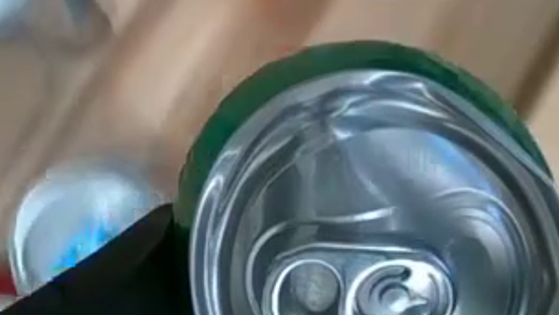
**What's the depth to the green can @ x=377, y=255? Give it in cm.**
8.3 cm.

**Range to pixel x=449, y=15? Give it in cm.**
34.3 cm.

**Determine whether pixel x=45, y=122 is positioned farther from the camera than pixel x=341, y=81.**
Yes.

